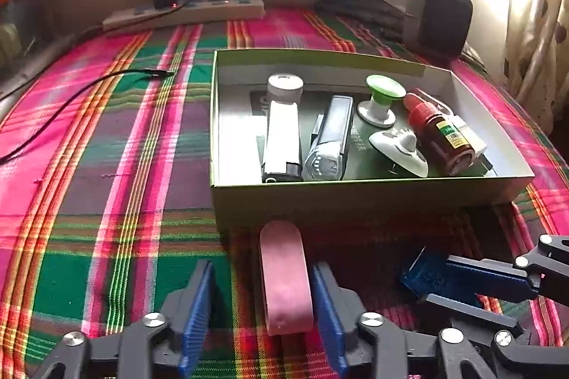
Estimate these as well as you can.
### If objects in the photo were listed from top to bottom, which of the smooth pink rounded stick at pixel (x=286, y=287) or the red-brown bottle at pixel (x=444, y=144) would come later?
The smooth pink rounded stick.

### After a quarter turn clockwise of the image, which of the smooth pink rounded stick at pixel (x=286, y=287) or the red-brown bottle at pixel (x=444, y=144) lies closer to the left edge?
The smooth pink rounded stick.

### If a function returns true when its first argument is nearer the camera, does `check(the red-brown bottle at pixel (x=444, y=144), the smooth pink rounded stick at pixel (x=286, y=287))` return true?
No.

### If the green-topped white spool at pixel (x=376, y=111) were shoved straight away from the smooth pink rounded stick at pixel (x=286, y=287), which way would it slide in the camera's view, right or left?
Right.

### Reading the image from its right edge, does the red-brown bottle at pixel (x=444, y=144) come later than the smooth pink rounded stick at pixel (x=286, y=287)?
No.

